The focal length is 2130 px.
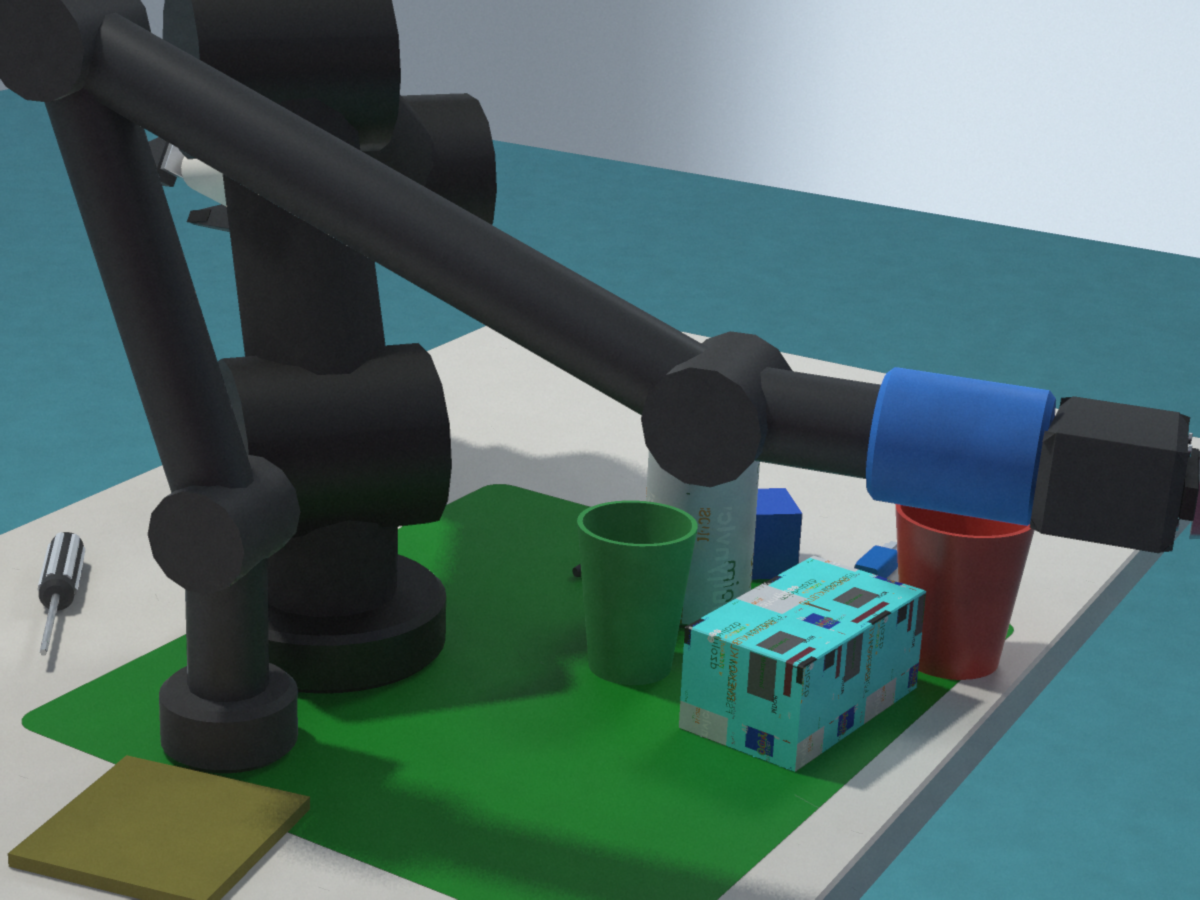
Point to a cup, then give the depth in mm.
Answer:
(634, 586), 1170 mm

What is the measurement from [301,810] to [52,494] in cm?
273.6

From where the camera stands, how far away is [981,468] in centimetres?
88.2

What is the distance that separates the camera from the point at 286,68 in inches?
45.68

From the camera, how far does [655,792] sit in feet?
3.56

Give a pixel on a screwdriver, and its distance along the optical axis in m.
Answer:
(59, 578), 1.252 m

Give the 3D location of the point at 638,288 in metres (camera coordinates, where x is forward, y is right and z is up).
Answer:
(5.024, 0.091, 0.380)

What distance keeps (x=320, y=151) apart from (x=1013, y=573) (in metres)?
0.47

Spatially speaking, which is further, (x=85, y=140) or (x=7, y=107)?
(x=7, y=107)

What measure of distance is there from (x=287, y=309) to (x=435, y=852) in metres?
0.32

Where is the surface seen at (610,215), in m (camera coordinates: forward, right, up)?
(5.675, 0.028, 0.623)

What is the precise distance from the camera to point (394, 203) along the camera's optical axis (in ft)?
3.13

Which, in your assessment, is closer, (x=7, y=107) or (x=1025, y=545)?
(x=1025, y=545)

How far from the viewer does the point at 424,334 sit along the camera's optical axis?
4.61m

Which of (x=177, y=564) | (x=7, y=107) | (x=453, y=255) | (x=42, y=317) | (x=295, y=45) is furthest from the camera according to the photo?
(x=7, y=107)

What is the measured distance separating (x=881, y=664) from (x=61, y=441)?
9.752 feet

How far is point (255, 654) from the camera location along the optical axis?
1.08m

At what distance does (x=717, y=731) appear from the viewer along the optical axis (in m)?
1.14

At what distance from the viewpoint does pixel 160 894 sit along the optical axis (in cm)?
96.9
